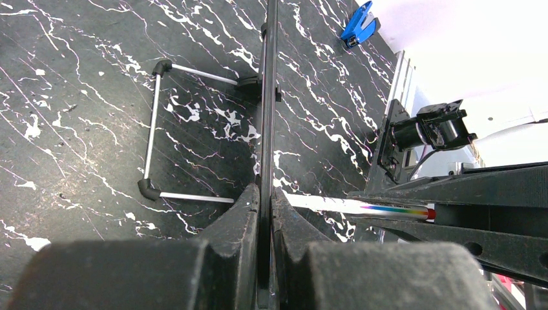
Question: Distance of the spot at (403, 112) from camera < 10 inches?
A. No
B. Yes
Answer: A

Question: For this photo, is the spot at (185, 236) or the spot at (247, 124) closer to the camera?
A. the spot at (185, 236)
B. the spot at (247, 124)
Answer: A

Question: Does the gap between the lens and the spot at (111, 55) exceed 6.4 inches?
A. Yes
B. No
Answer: A

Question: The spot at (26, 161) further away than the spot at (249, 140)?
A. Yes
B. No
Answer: B

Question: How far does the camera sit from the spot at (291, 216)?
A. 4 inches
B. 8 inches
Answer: A

